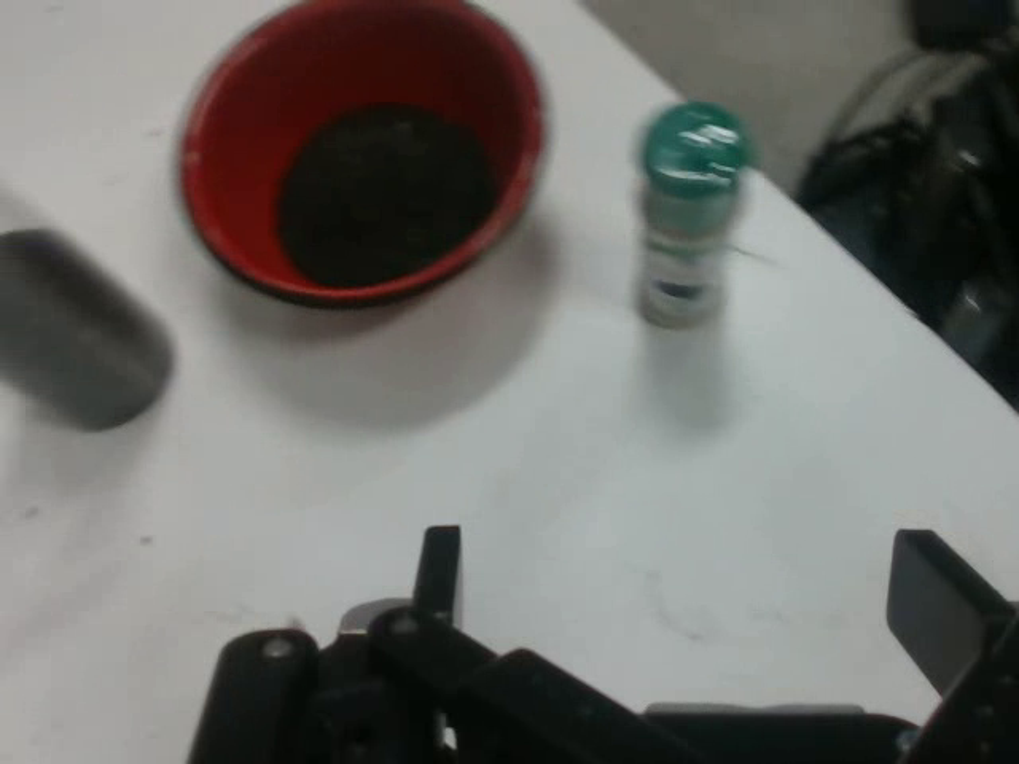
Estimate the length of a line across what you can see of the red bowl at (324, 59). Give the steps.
Physical size ≈ 14.8 cm
Opposite edges: (183, 152), (538, 152)
Size in pixels = 538 - 183 = 355 px
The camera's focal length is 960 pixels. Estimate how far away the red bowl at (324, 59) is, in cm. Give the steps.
Distance from the camera = focal length * physical size / size in pixels = 960 * 14.8 / 355 = 40.0 cm
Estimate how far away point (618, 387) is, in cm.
40.5
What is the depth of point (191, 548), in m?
0.401
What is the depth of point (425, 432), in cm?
40.8
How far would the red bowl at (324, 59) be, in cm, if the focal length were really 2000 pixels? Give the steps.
Distance from the camera = focal length * physical size / size in pixels = 2000 * 14.8 / 355 = 83.4 cm
